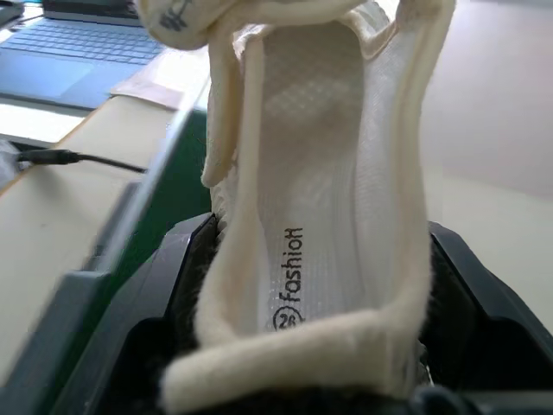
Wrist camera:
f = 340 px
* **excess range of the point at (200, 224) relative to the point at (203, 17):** 2.0 centimetres.
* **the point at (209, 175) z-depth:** 9.1 centimetres.
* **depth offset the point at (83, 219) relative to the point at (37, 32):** -35.6 centimetres.
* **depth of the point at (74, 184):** 21.8 centimetres.
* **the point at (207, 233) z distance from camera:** 8.8 centimetres.
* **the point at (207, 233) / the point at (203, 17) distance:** 5.0 centimetres.
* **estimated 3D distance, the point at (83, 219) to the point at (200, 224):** 14.2 centimetres.
